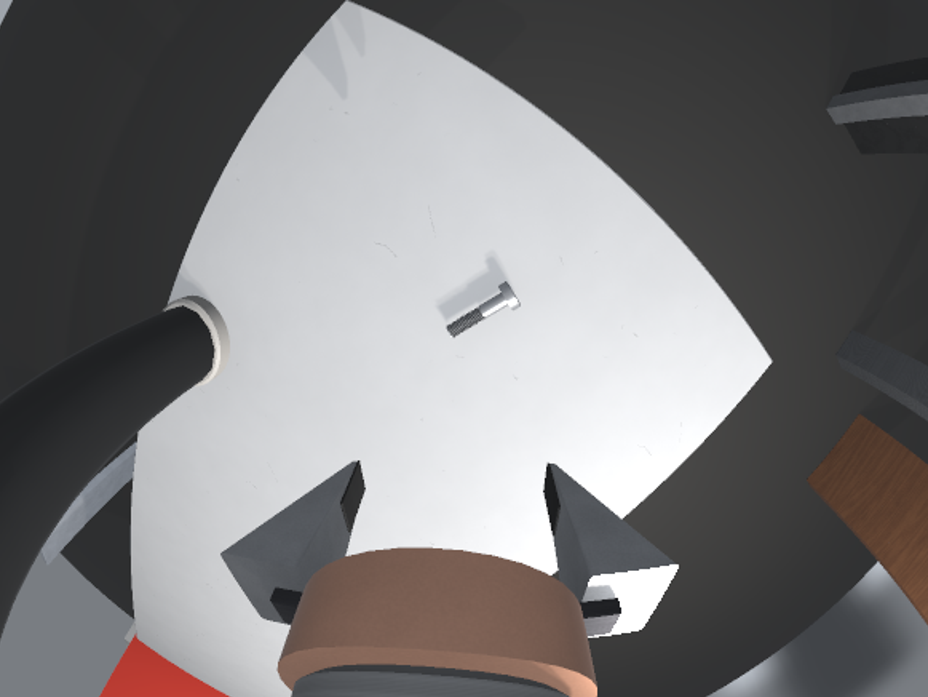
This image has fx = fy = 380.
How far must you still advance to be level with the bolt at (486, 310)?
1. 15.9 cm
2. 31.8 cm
1. 15.9 cm
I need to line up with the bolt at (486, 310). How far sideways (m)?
Right: 0.018 m.
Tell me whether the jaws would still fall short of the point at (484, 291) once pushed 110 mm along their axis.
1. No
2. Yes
2. Yes
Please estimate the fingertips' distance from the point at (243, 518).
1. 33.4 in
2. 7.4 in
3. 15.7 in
3. 15.7 in
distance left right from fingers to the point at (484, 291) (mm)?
Right: 17 mm.
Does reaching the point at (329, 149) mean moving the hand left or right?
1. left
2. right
1. left
